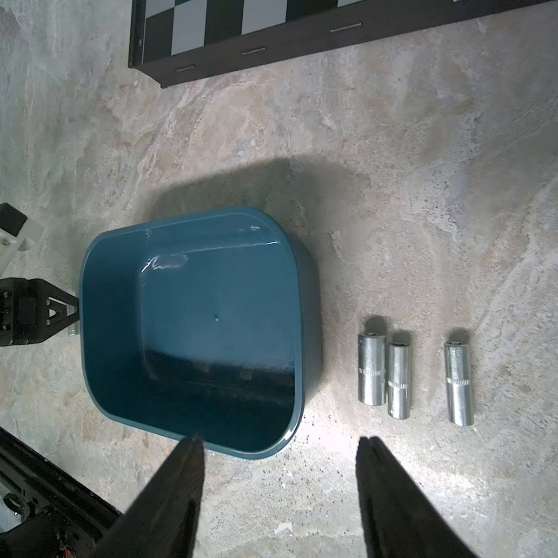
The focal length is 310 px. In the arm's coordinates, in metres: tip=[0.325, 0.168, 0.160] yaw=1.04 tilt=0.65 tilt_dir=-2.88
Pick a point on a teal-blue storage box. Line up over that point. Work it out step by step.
Teal-blue storage box: at (208, 313)
Spot straight below the gripper: (372, 350)
Gap right in the image ~ -0.157 m
Gap up in the image ~ 0.011 m
Image right, in the arm's axes = (cos(yaw), sin(yaw)) = (cos(1.04), sin(1.04)) = (0.506, 0.862)
Image up, in the arm's axes = (-sin(yaw), cos(yaw)) = (-0.862, 0.506)
Move = gap right * image right + gap up * image up = -0.157 * (0.506, 0.862) + 0.011 * (-0.862, 0.506) = (-0.089, -0.130) m
Goal = tip + move = (0.325, 0.168) + (-0.089, -0.130) = (0.236, 0.038) m
Length of the move = sqrt((-0.089)**2 + (-0.130)**2) = 0.158 m
Lined up already (within 0.02 m)? 0.158 >= 0.02, so no
